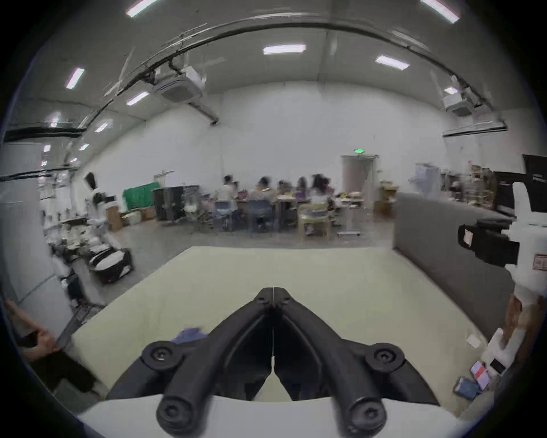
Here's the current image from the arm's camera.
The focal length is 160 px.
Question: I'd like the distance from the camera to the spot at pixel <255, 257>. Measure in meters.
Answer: 1.282

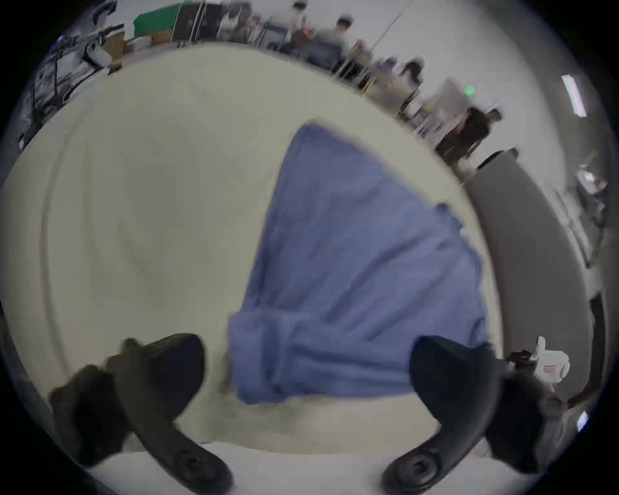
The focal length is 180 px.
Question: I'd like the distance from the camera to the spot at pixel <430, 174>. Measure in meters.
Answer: 0.643

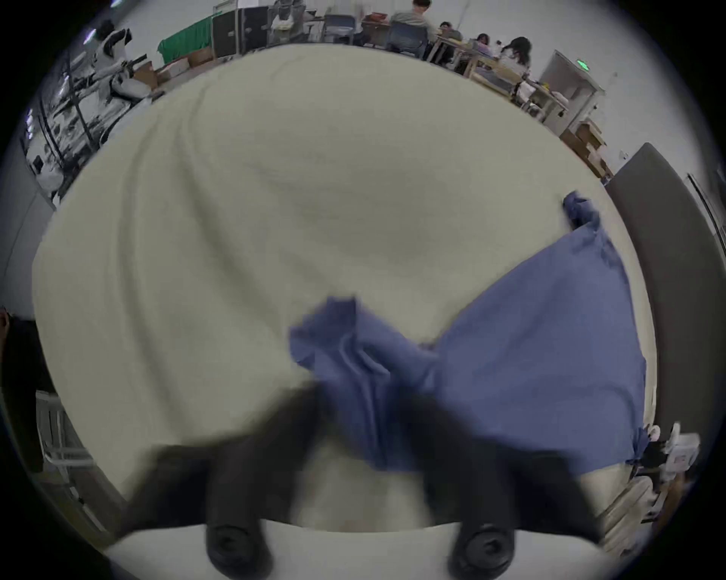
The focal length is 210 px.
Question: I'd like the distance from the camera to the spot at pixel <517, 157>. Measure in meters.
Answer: 0.277

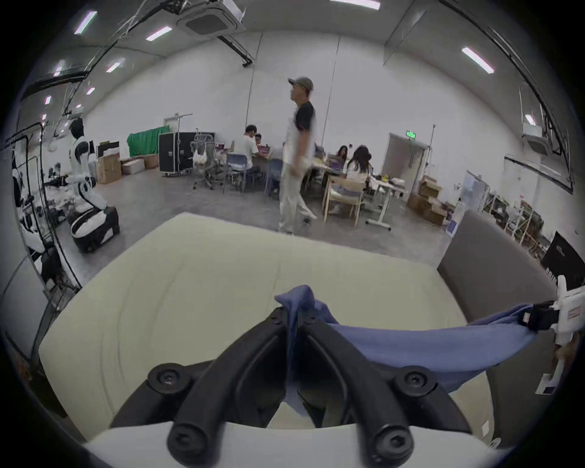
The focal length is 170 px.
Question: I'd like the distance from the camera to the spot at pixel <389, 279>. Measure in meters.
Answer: 0.833

